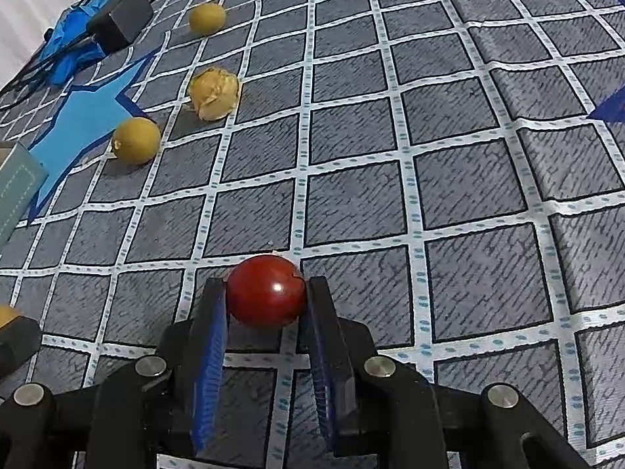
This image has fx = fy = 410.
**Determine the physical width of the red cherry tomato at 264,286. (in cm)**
2.3 centimeters.

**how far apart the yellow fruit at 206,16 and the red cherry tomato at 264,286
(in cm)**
23.4 centimeters.

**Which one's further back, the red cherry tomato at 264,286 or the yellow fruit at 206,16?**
The yellow fruit.

